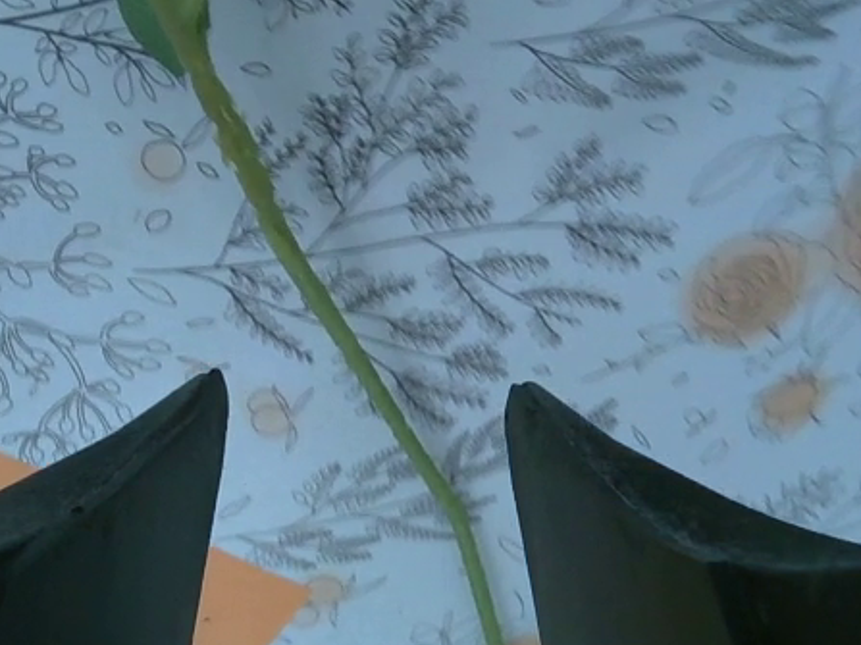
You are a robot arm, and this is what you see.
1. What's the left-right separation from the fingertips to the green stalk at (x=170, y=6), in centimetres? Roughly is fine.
left: 3 centimetres
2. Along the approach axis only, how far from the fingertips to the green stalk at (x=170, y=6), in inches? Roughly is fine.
2 inches
